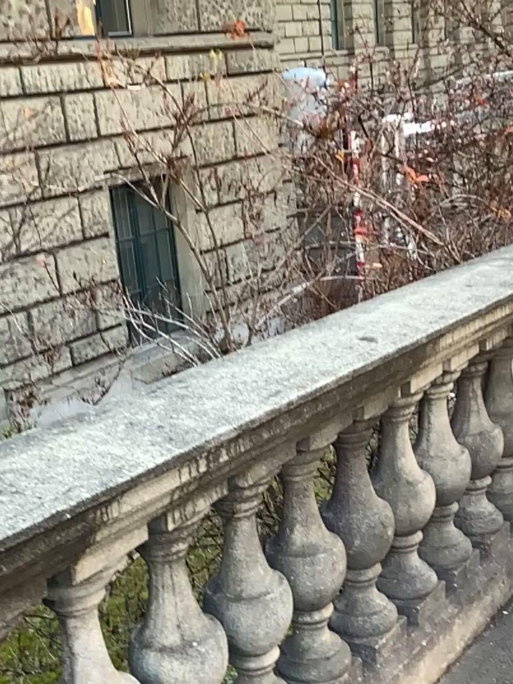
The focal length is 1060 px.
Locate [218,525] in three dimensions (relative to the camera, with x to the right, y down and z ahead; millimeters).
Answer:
(-77, 377, 2154)

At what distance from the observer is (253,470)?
218cm

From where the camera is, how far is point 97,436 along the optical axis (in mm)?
1795

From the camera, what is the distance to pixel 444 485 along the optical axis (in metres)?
3.11

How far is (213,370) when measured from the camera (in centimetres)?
222

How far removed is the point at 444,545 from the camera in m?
3.09

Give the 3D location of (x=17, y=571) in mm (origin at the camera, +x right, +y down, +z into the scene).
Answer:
(-357, 342, 1556)

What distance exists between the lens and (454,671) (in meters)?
2.99

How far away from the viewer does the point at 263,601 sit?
7.68 feet

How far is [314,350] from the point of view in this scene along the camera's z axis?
237 centimetres

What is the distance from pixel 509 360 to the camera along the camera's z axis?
3455mm
